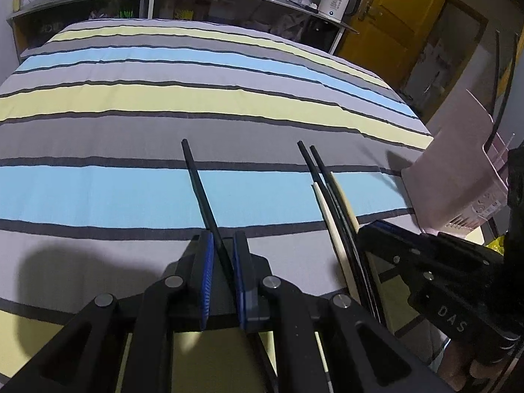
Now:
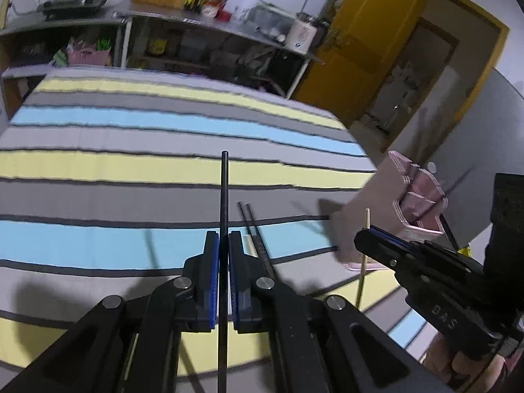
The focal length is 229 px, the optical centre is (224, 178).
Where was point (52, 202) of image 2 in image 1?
[42, 139]
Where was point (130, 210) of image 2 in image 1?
[147, 144]
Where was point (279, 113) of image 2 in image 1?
[326, 64]
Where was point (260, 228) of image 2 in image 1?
[331, 175]
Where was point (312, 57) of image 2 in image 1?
[346, 26]
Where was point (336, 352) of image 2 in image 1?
on the gripper
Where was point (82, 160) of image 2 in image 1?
[89, 92]
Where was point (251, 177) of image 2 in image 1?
[309, 116]
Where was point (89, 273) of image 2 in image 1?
[76, 233]
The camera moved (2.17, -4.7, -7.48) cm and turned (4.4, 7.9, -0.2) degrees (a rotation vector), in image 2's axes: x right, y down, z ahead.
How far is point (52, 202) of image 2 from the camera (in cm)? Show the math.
Match in image 1: (42, 139)
Lens distortion: too large to triangulate
Estimated depth ≈ 19.4 cm
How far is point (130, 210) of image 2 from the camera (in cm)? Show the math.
Match in image 1: (147, 144)
Lens distortion: too large to triangulate
Estimated depth ≈ 22.6 cm
